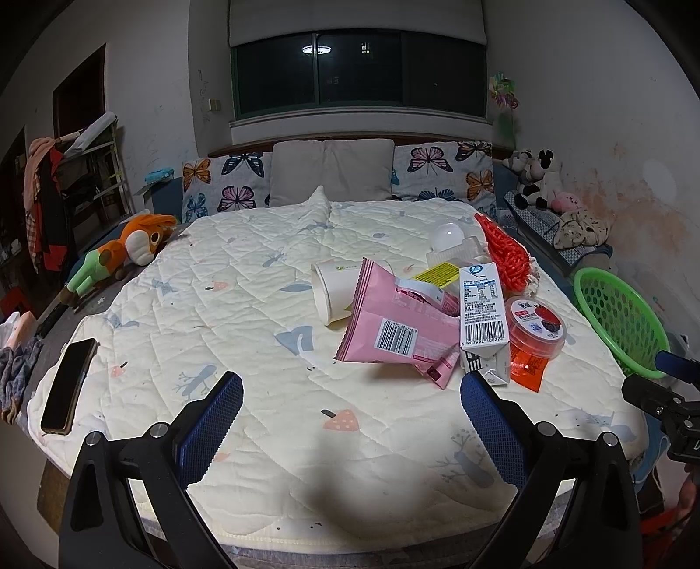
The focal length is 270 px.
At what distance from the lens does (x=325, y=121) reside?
66.27 inches

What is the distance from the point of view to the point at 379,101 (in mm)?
1678

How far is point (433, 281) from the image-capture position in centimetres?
27.3

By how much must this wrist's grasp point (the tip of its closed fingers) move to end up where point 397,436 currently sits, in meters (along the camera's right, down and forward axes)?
(0.039, 0.077, 0.066)

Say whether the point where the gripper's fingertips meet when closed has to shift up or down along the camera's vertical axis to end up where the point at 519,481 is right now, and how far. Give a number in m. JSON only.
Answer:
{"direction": "down", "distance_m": 0.018}

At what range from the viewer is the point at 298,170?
1.149 meters

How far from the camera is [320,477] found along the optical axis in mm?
171

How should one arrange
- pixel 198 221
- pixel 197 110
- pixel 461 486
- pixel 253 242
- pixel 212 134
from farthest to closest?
pixel 212 134
pixel 197 110
pixel 198 221
pixel 253 242
pixel 461 486

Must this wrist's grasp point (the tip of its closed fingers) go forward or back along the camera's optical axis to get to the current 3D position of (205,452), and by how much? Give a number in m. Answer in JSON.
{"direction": "back", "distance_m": 0.062}

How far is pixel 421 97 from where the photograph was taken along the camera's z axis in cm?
162.7

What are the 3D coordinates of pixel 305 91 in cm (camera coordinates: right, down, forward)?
(-33.7, -160.5, 162.5)

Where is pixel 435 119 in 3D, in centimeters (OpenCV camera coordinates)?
(65.9, -135.0, 164.3)

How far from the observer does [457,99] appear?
1.597 metres

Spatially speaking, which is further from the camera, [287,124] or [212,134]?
[287,124]

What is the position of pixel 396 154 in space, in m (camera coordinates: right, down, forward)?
(0.222, -0.674, 1.131)

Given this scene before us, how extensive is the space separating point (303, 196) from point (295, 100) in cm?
120.2

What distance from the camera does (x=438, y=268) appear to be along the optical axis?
29.6 cm

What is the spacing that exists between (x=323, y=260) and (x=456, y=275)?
0.215 metres

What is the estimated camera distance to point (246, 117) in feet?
5.571

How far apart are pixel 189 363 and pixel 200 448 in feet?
0.778

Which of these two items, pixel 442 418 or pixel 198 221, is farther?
pixel 198 221

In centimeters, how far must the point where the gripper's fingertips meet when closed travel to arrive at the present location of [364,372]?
12.7

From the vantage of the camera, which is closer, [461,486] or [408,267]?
[461,486]

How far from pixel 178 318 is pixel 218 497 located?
257 millimetres

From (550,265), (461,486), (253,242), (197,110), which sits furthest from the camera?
(197,110)

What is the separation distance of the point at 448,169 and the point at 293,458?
1297 mm

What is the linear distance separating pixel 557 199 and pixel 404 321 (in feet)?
4.358
